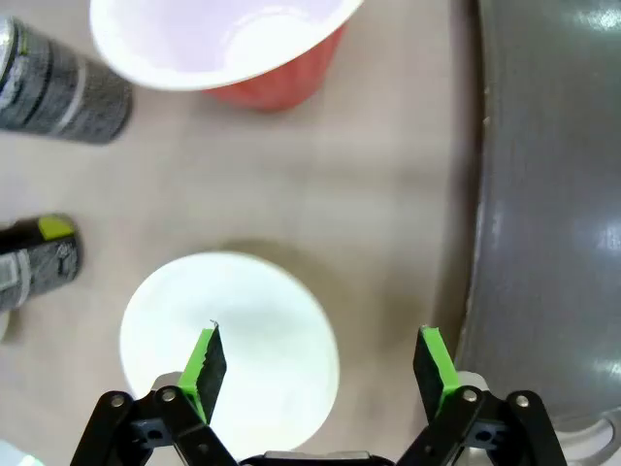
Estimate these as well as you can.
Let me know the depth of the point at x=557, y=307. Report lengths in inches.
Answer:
7.4 in, roughly.
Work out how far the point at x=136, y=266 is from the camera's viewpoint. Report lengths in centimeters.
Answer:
Depth: 20.7 cm.
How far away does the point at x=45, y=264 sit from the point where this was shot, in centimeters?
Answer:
That's 16.7 cm.
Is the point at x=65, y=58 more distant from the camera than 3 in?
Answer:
yes
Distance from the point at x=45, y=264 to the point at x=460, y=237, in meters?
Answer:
That's roughly 0.246 m.
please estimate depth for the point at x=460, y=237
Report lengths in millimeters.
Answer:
That's 191 mm.
